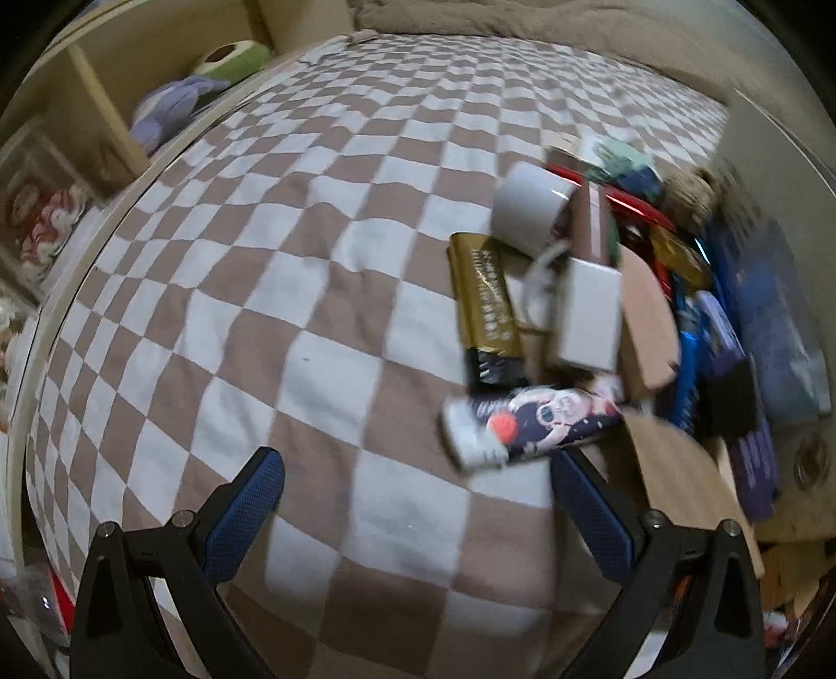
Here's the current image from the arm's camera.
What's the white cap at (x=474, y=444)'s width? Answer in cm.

about 1.4cm

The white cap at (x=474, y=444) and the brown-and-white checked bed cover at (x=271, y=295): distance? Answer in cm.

about 11.6cm

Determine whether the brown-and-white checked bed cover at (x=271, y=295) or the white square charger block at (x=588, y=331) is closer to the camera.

the white square charger block

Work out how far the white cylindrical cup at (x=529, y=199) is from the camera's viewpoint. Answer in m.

about 0.121m

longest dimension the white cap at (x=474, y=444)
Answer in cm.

about 2.7cm

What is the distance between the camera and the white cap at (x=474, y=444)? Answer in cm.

about 10.3cm

